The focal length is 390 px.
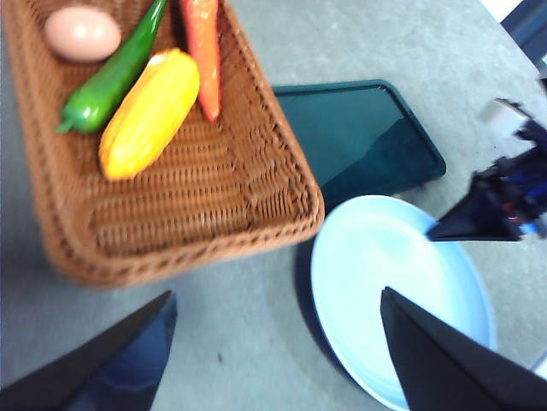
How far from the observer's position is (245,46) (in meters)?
0.378

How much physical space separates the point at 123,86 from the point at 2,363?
0.217 m

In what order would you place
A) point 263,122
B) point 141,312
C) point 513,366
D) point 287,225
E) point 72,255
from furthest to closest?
point 263,122 > point 287,225 > point 72,255 > point 141,312 > point 513,366

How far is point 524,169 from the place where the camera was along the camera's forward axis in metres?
0.348

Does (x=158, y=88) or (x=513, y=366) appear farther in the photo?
(x=158, y=88)

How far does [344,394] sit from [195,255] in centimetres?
17.4

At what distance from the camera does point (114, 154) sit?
278mm

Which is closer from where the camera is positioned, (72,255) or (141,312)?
(141,312)

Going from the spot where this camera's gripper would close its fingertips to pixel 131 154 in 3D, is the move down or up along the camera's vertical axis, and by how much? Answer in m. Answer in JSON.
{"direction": "up", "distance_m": 0.067}

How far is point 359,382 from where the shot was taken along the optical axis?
308mm

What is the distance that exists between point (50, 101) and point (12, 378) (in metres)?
0.186

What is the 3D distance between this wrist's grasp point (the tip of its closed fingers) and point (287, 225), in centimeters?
16.9

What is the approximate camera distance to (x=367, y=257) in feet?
1.276

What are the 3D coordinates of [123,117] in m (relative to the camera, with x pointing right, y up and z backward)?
(-0.117, 0.066, -0.292)

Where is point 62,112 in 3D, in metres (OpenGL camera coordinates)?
(-0.159, 0.068, -0.286)

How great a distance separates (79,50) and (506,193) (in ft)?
1.293

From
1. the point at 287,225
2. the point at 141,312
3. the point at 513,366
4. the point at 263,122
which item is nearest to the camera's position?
the point at 513,366

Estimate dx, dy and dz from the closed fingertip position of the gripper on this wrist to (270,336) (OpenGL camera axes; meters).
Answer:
(-0.009, -0.075, -0.191)

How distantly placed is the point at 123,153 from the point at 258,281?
14.9 centimetres

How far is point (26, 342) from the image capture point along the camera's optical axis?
245 millimetres

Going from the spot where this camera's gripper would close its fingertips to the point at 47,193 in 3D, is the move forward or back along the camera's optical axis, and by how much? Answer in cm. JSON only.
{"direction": "forward", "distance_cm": 10.7}

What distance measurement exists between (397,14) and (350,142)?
0.381 meters

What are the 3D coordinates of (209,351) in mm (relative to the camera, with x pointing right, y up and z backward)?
(-52, -108, -289)

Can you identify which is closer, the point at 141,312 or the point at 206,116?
the point at 141,312

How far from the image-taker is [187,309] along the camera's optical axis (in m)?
0.297

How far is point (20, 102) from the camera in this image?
25.4 cm

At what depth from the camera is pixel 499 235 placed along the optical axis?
0.373m
